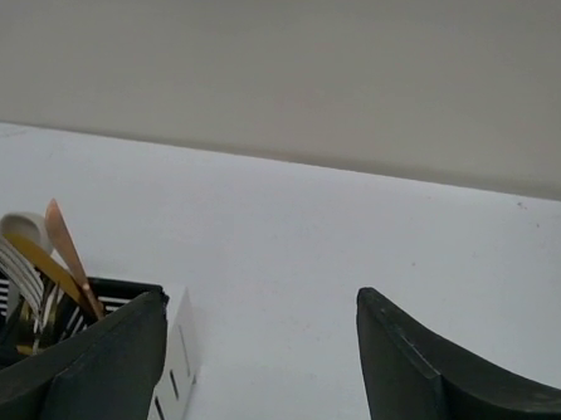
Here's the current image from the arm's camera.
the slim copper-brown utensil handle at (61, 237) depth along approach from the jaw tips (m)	0.17
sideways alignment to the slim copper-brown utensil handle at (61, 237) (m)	0.17 to the left
